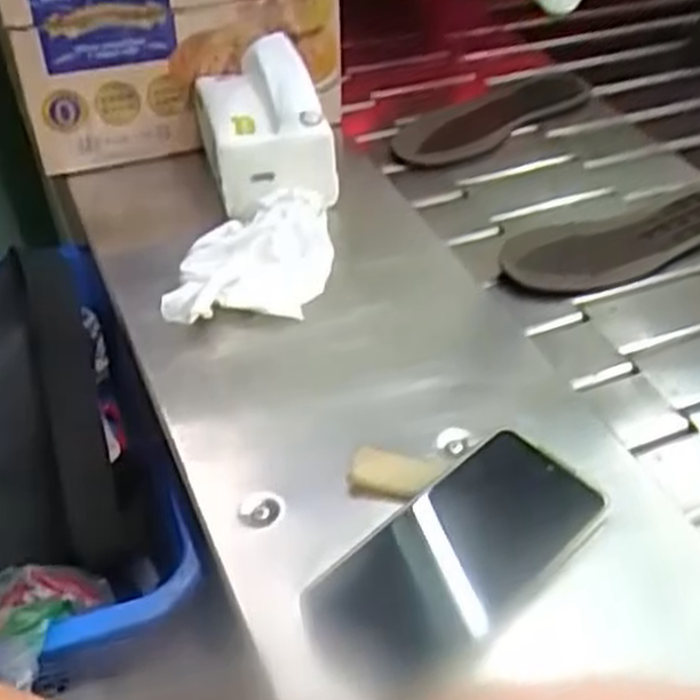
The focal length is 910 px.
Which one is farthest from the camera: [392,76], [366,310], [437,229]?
[392,76]

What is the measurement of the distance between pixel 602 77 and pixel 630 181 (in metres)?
0.251

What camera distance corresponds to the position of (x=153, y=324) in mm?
646

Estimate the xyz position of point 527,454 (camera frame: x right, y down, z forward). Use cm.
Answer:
(10.2, 6.0, 51.5)

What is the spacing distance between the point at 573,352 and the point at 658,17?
2.514 ft

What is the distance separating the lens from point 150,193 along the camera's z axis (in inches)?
31.29

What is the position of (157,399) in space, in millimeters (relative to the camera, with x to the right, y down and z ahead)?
(-125, 33, 594)

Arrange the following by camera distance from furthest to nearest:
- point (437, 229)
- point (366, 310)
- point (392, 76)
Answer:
point (392, 76)
point (437, 229)
point (366, 310)

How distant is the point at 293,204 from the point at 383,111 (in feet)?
1.318

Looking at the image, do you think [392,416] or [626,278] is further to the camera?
[626,278]

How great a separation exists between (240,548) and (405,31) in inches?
35.19

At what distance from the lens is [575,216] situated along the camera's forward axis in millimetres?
826

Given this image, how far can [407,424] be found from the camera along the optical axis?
0.561 metres

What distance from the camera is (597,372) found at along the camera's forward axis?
667mm

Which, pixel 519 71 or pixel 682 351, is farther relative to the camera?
pixel 519 71

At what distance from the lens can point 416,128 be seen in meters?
0.961

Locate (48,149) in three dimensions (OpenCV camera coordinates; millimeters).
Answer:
(-254, -168, 784)

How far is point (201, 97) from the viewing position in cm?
79.2

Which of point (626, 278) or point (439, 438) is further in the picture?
point (626, 278)

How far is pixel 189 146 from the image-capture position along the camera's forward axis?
84.8 centimetres

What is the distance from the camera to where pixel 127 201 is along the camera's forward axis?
0.817 meters

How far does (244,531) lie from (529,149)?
57.4 centimetres

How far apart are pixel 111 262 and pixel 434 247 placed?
0.309m
